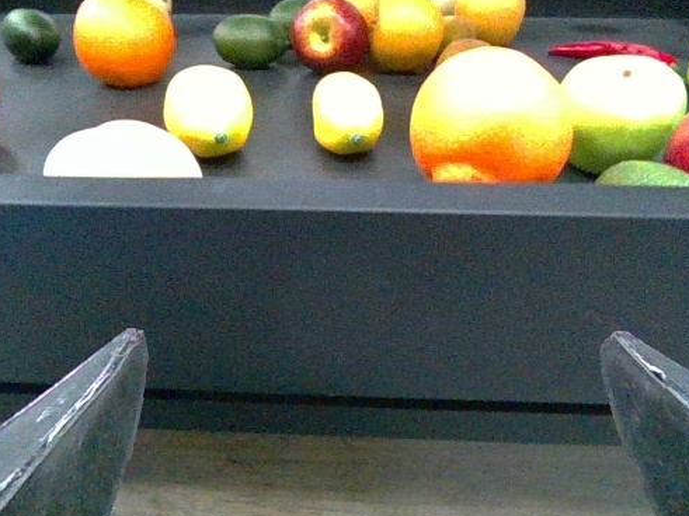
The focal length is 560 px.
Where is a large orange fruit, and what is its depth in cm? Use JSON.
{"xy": [491, 117], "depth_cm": 28.5}
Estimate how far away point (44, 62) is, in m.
0.641
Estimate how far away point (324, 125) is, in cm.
39.8
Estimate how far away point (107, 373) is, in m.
0.084
